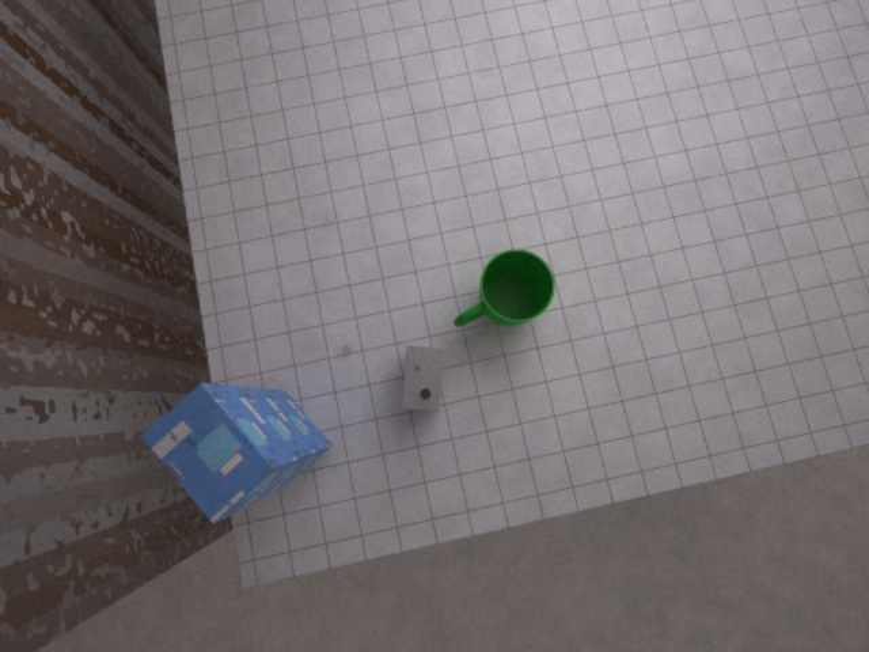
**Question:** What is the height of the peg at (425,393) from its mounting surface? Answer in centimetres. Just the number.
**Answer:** 0.6

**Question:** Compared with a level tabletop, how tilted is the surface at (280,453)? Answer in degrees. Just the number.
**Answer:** 90

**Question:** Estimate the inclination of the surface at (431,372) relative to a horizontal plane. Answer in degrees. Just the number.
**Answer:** 0

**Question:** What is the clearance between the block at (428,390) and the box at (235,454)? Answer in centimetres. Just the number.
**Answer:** 10.2

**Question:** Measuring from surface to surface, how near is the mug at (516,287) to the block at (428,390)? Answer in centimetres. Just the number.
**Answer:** 3.2

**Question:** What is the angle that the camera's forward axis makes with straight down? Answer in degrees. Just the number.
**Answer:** 9

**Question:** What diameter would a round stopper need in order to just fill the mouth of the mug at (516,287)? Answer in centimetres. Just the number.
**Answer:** 8.3

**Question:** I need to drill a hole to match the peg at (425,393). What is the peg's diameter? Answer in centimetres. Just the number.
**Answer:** 1.3

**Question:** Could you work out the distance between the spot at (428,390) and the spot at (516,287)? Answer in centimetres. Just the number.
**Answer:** 19.4

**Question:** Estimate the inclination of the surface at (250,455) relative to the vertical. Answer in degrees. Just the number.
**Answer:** 89

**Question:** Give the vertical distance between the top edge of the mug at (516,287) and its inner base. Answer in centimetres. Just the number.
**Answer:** 8.5

